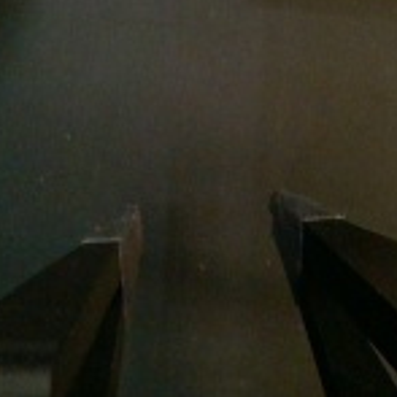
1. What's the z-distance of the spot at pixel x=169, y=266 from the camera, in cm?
around 18.8 centimeters
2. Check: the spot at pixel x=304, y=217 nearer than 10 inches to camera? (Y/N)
Y
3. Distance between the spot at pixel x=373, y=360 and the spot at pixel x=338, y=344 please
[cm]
around 0.9 centimeters
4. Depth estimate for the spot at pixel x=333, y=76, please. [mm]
around 182 millimeters
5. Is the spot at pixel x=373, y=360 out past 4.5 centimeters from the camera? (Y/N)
Y
